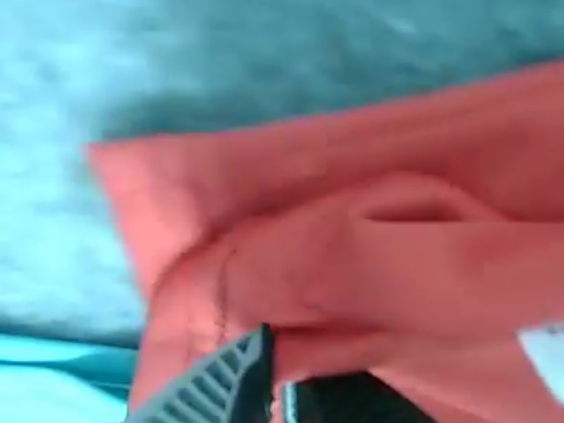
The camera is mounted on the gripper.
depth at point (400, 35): 110 mm
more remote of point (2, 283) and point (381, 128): point (2, 283)
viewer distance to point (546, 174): 120 mm
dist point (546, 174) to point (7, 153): 101 mm
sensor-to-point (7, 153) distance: 121 mm
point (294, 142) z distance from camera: 118 mm
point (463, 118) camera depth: 116 mm
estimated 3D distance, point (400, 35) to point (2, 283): 95 mm
